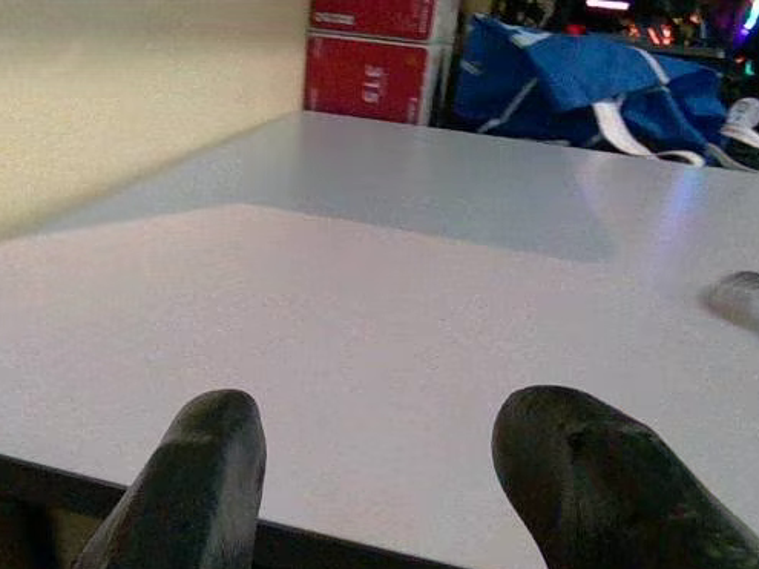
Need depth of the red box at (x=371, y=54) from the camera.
approximately 83.6 centimeters
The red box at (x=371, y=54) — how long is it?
approximately 20.1 centimeters
